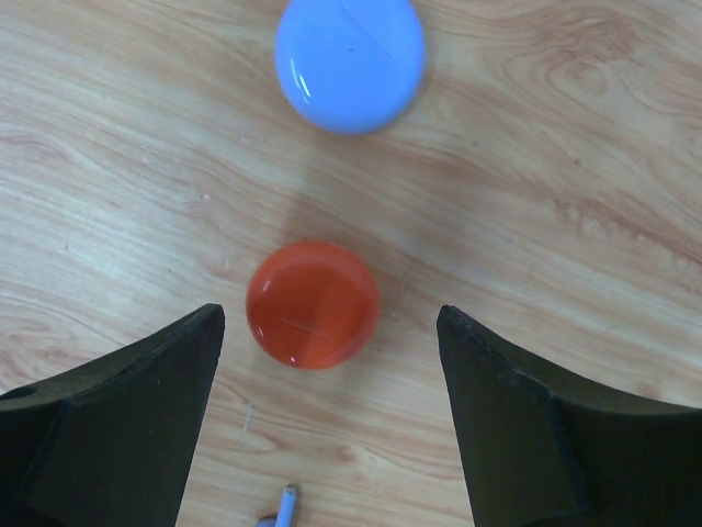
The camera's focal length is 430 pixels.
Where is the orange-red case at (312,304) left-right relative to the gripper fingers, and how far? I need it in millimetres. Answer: 6 mm to the left
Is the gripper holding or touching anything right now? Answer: No, nothing
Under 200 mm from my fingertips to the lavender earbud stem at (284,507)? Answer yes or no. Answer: yes
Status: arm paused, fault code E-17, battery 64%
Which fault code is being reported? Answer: E-17
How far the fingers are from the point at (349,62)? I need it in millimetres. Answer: 84 mm
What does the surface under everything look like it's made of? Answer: Wood, or a wood-look laminate
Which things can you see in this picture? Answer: A round orange-red object, a rounded blue object, a small bluish stem-like item at the bottom edge, and two dark gripper fingers over a wood-grain surface.
